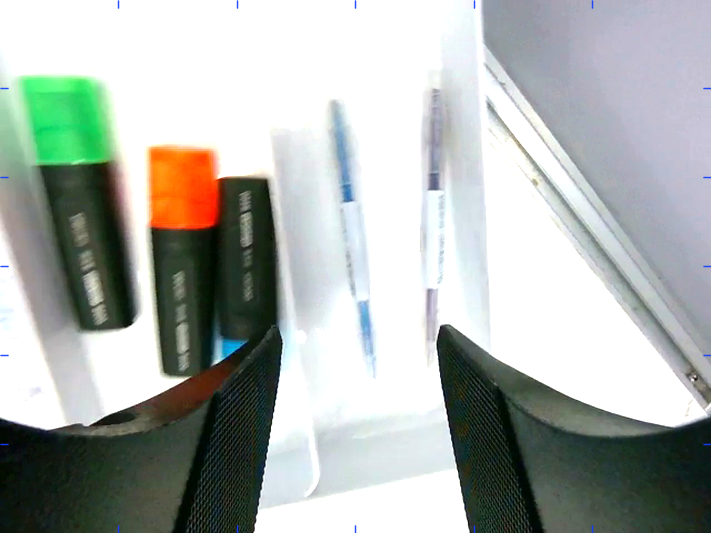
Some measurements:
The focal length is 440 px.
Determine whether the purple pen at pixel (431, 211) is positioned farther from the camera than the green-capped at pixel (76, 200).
yes
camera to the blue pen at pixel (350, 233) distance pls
approx. 214 millimetres
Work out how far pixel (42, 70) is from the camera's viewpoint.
approx. 172 millimetres
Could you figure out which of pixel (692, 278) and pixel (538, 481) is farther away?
pixel (692, 278)
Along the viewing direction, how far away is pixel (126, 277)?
approx. 194 millimetres
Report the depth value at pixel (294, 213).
approx. 204 millimetres
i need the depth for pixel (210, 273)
approx. 193 millimetres
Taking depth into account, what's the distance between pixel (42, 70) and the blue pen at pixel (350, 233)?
approx. 142 millimetres
